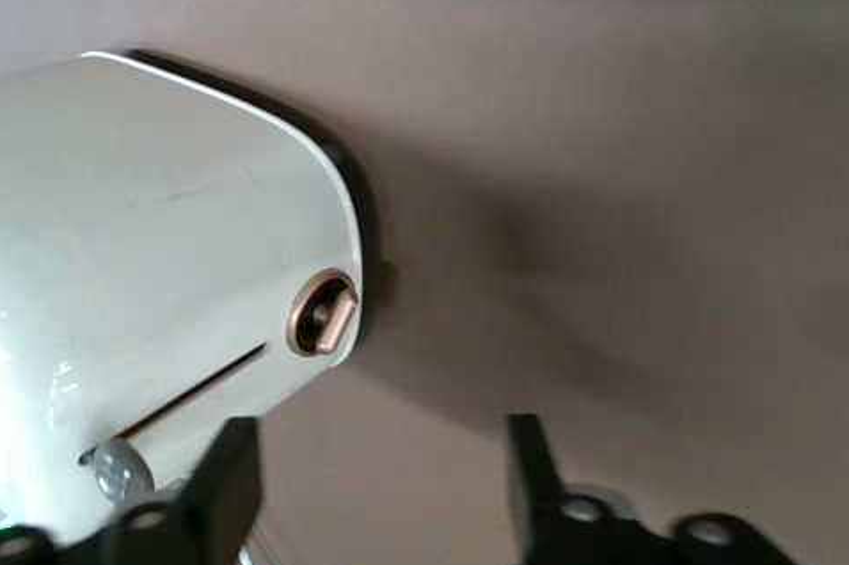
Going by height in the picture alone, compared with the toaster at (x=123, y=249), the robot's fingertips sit lower.
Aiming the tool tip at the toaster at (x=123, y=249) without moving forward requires 94 mm left and 25 mm up.
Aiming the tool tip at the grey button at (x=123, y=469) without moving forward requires 84 mm left and 37 mm down.
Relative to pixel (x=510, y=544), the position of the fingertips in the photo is higher.
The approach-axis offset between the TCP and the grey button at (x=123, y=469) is 48 mm.
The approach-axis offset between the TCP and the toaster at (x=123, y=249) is 77 mm.
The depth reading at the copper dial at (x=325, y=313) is 290 mm.
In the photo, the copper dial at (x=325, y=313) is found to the left of the gripper.
